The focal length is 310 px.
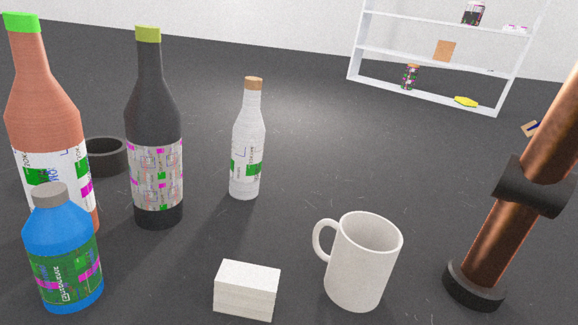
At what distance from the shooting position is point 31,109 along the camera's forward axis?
35.4 centimetres

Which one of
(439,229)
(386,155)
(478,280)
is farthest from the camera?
(386,155)

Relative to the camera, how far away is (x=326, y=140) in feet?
3.08

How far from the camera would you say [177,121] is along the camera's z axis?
0.44 m

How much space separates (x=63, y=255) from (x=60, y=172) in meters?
0.12

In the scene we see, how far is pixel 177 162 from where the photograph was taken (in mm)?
468

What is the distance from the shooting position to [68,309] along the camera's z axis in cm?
35.3

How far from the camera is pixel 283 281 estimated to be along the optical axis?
440 millimetres

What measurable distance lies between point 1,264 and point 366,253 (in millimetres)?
468

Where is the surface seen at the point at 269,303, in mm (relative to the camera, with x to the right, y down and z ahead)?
(-23, 168, 366)

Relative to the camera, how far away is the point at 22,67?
1.132ft

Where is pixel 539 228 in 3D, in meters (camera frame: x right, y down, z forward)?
(0.542, 0.143, 0.665)

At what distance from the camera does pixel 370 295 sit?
398 millimetres

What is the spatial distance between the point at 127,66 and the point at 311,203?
3.955ft

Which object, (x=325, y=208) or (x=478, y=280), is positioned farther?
(x=325, y=208)

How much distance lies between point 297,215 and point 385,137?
0.58m

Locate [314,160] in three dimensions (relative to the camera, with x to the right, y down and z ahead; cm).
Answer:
(6.7, -0.6, 80.7)

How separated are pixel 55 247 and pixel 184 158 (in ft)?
1.36

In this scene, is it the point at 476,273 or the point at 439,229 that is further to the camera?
the point at 439,229

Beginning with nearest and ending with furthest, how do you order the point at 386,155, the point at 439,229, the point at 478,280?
the point at 478,280, the point at 439,229, the point at 386,155

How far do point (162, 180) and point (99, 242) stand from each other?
0.13 m

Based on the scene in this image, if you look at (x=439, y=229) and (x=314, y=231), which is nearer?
(x=314, y=231)

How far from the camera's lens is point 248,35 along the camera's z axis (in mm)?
2618
